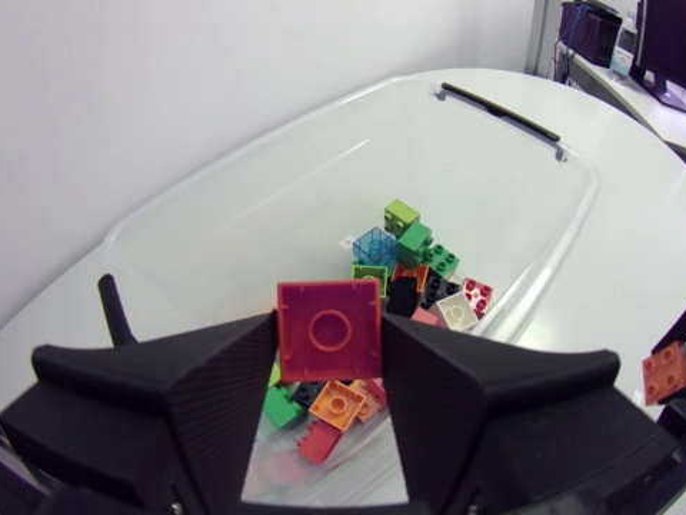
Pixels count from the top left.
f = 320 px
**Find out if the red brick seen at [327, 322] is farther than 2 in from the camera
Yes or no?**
yes

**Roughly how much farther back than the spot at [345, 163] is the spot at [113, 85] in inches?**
approximately 1.8 in

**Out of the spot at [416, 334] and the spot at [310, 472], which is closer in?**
the spot at [416, 334]

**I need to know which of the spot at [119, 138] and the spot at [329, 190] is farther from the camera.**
the spot at [119, 138]

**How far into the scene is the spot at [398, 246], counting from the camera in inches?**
approximately 11.6 in

